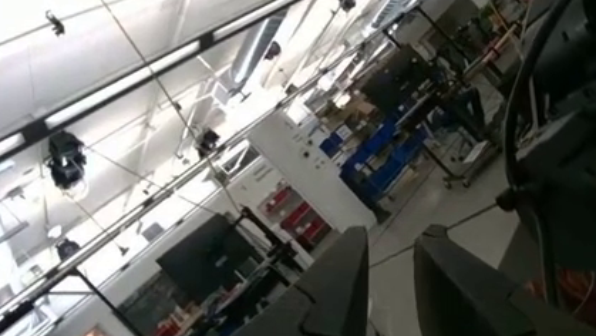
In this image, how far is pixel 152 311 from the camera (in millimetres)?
4307

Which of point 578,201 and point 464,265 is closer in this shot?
point 464,265

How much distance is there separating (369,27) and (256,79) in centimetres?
140.4

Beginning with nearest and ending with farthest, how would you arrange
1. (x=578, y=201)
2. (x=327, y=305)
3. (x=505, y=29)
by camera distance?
(x=327, y=305) < (x=578, y=201) < (x=505, y=29)

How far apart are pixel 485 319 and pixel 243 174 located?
5.170 m

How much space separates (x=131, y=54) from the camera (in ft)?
13.057

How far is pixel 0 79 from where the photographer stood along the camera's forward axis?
10.366 ft

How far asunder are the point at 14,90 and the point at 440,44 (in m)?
3.783

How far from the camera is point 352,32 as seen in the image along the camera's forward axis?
5.199 meters

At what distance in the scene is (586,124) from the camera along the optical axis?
24.5 cm

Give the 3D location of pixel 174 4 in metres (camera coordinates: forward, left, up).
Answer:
(3.866, 0.995, 1.330)

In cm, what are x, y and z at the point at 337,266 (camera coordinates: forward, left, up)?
(8.1, -0.7, -1.7)

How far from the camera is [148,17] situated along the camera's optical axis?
3745mm

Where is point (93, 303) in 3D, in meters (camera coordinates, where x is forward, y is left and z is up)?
(4.579, 1.919, -1.286)

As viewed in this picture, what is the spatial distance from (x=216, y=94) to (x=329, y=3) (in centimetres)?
162.4

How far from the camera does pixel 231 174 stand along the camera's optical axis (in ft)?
17.118

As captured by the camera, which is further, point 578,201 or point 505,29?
point 505,29

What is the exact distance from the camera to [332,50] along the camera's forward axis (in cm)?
523.0

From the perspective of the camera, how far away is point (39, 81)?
343.5cm

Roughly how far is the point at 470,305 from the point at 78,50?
3.871 meters

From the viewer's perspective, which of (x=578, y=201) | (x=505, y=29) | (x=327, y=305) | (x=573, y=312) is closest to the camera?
(x=327, y=305)

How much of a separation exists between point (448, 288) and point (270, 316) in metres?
0.031

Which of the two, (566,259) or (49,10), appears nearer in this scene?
(566,259)
